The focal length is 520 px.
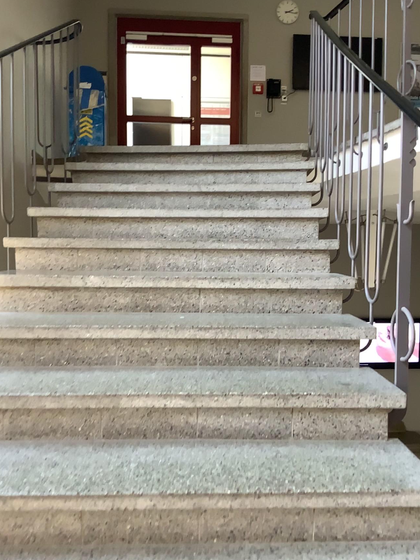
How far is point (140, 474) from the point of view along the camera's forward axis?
1.41 meters

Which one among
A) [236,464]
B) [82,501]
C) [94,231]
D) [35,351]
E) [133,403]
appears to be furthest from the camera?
[94,231]

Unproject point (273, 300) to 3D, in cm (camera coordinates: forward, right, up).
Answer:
(221, 27, -9)

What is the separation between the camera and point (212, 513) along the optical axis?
1.37 m

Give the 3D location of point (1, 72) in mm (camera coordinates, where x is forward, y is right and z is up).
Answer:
(3123, -1257, 1251)

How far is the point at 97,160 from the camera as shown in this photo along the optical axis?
3.54 metres

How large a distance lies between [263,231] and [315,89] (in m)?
0.93

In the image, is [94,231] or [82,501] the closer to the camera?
[82,501]

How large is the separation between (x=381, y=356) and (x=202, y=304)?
0.75m

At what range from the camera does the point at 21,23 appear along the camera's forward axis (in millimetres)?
3773

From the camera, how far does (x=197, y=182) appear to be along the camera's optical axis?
316cm

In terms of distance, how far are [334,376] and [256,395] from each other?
28cm

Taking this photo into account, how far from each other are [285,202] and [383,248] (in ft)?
3.59

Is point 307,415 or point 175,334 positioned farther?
point 175,334

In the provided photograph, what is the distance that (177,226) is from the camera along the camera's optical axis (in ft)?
9.19

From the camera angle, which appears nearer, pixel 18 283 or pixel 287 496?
pixel 287 496

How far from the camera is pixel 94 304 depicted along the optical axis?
218 cm

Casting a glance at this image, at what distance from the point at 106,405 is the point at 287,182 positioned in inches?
76.8

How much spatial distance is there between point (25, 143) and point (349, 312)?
2790 millimetres

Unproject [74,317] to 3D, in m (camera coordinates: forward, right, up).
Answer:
(2.06, -0.54, -0.15)

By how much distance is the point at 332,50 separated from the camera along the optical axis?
112 inches

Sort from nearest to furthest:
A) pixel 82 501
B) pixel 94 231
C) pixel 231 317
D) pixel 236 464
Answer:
1. pixel 82 501
2. pixel 236 464
3. pixel 231 317
4. pixel 94 231

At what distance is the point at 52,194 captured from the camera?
308cm
